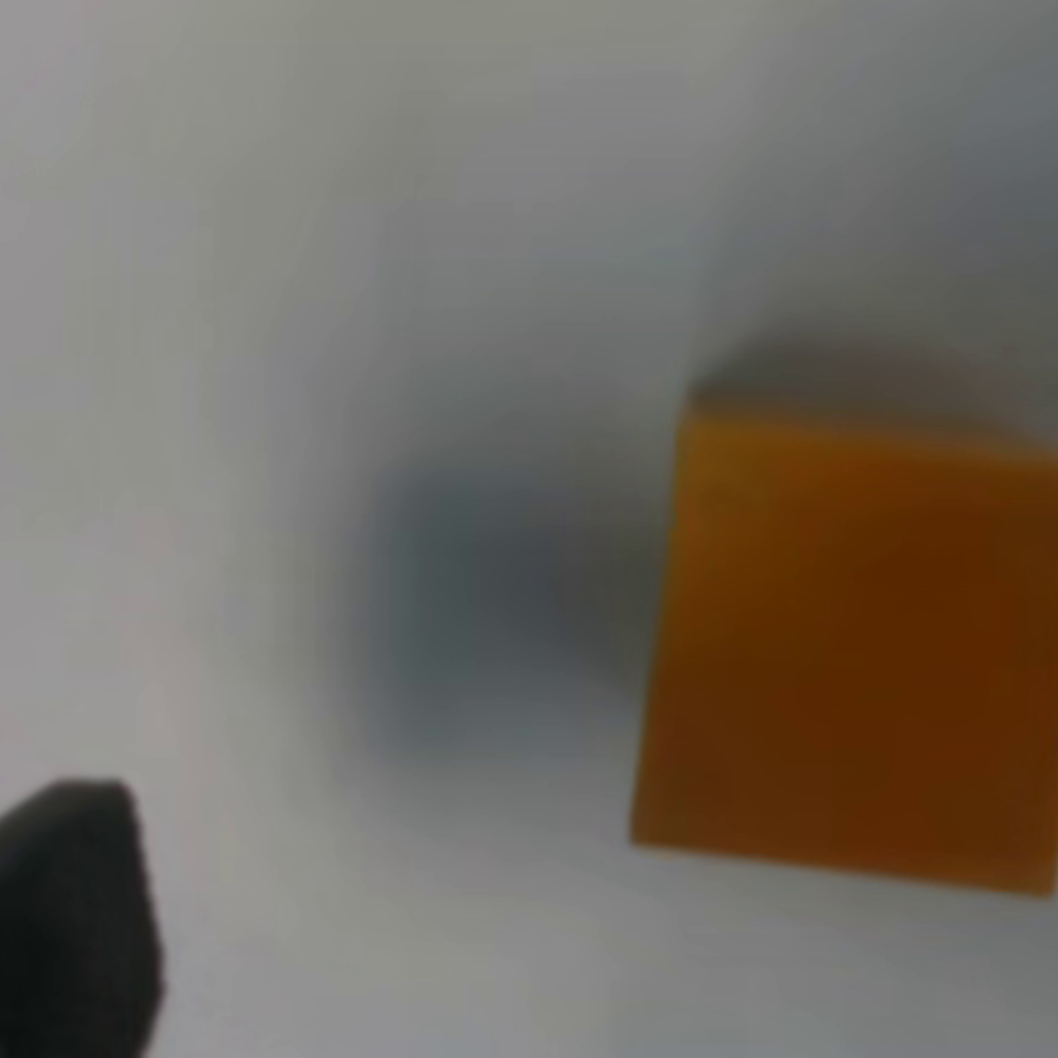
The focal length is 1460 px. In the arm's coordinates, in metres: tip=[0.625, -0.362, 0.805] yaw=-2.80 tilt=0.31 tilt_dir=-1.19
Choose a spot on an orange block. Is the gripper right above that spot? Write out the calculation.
Orange block: at (869, 642)
Spot straight below the gripper: (733, 791)
Gap right in the picture ~ 0.012 m
Gap up in the picture ~ 0.014 m
Picture right, in the arm's axes = (cos(yaw), sin(yaw)) = (cos(-2.80), sin(-2.80)) = (-0.942, -0.335)
Picture up, in the arm's axes = (-sin(yaw), cos(yaw)) = (0.335, -0.942)
Move = gap right * picture right + gap up * picture up = 0.012 * (-0.942, -0.335) + 0.014 * (0.335, -0.942) = (-0.007, -0.017) m
New position = tip + move = (0.625, -0.362) + (-0.007, -0.017) = (0.618, -0.379) m
Length of the move = sqrt((-0.007)**2 + (-0.017)**2) = 0.018 m
Lined up (within 0.02 m)? 0.018 < 0.02, so yes
